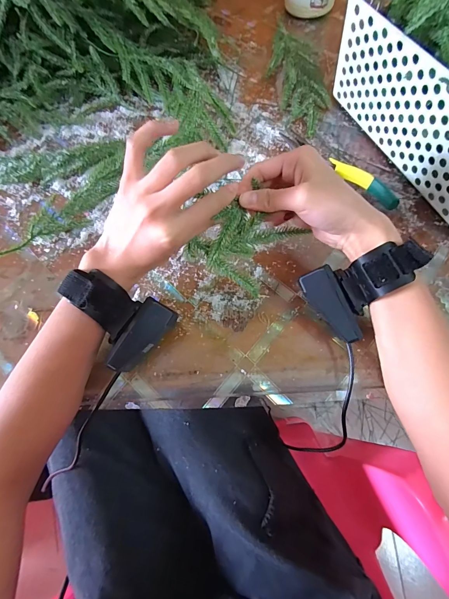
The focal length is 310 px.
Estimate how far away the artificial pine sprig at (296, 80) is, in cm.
42.3
